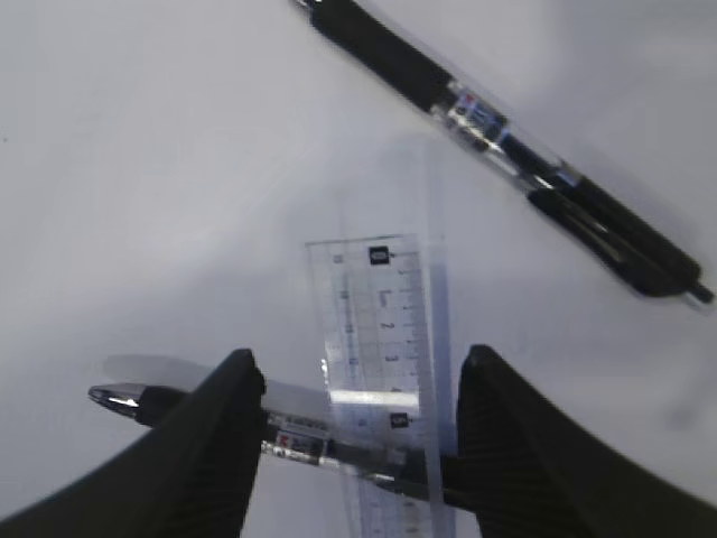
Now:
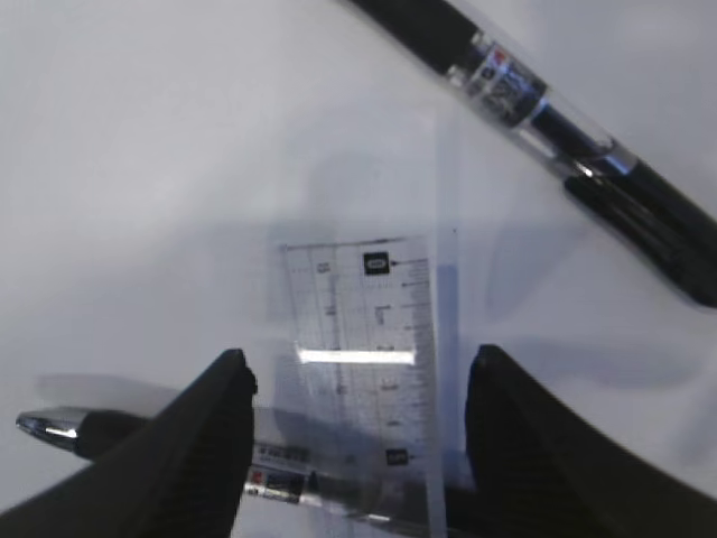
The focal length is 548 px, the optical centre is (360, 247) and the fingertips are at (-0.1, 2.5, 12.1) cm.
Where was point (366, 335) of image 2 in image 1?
[372, 314]
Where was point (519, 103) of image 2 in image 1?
[486, 133]
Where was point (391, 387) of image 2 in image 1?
[393, 358]
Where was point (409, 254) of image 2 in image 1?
[404, 248]
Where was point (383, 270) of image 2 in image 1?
[384, 261]
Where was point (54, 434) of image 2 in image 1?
[116, 402]
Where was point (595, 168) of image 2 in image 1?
[549, 182]
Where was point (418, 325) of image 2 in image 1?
[413, 306]
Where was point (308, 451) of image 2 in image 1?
[326, 421]
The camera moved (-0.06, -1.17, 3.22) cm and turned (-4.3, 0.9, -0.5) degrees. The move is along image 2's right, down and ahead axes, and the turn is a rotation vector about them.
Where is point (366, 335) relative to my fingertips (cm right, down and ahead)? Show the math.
In image 1: (372, 314)
Lens distortion: small
With the camera's turn undone = (372, 314) rotated by (4.3, -0.9, 0.5) degrees = (363, 273)
Disparity in y = 273 - 335 = -62 px
Pixels from centre = 273 - 247 = 26 px
Depth = (focal length × move down - pixels from centre × move ahead) / disparity = (548 × (-1.17) - 26 × 3.22) / (-62) = (-641.16 - 83.72) / (-62) = -724.88 / (-62) = 11.7 cm
Right of the camera = (x - centre x) × depth / focal length = (366 - 360) × 11.7 / 548 = 0.1 cm
Down from the camera = (y - centre y) × depth / focal length = (335 - 247) × 11.7 / 548 = 1.9 cm
Offset = (right, down, depth) - fingertips = (0.1, 1.9, 11.7) - (-0.1, 2.5, 12.1) = (0.2, -0.6, -0.4) cm
Between the fingers? yes
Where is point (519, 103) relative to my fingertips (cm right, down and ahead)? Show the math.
In image 1: (486, 133)
Lens distortion: small
With the camera's turn undone = (486, 133) rotated by (4.3, -0.9, 0.5) degrees = (480, 91)
Disparity in x = 480 - 519 = -39 px
Pixels from centre = 480 - 360 = 120 px
Depth = (focal length × move right - pixels from centre × move ahead) / disparity = (548 × (-0.06) - 120 × 3.22) / (-39) = (-32.88 - 386.4) / (-39) = -419.28 / (-39) = 10.8 cm
Right of the camera = (x - centre x) × depth / focal length = (519 - 360) × 10.8 / 548 = 3.1 cm
Down from the camera = (y - centre y) × depth / focal length = (103 - 247) × 10.8 / 548 = -2.8 cm
Offset = (right, down, depth) - fingertips = (3.1, -2.8, 10.8) - (-0.1, 2.5, 12.1) = (3.2, -5.3, -1.3) cm
Between the fingers? no
